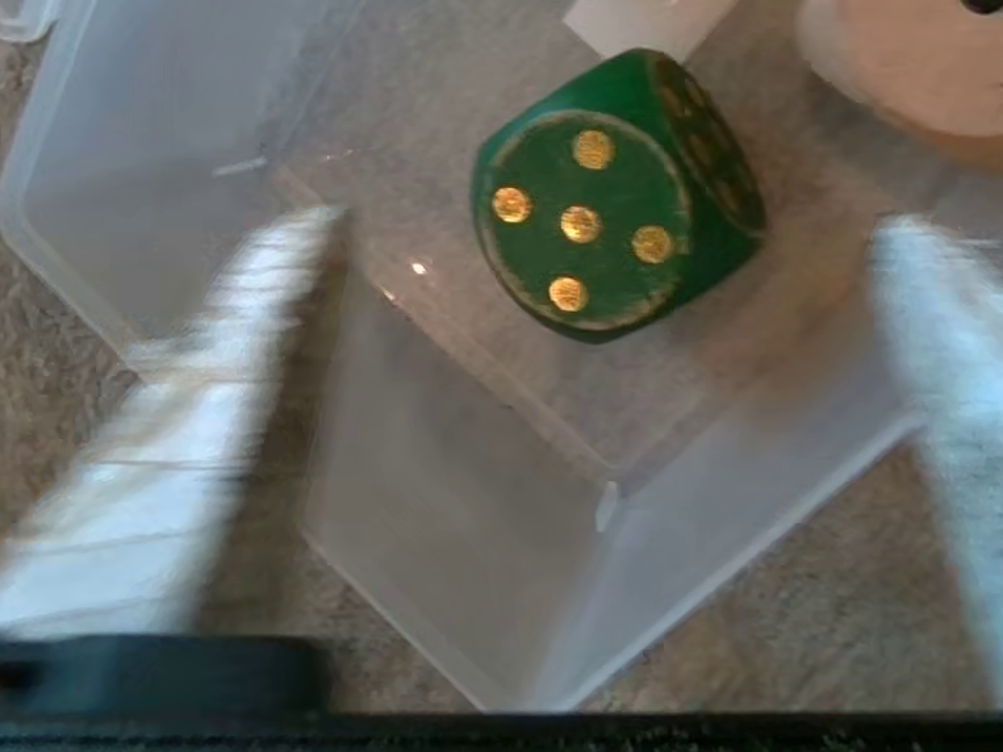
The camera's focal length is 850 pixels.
Does the green die at pixel column 610, row 209 measure less than 10cm from side to side? Return a boolean.
True
Work out how far the green die at pixel column 610, row 209 is from the camera's viewpoint. Answer in a sentence.
The camera depth at the green die at pixel column 610, row 209 is 17.9cm.
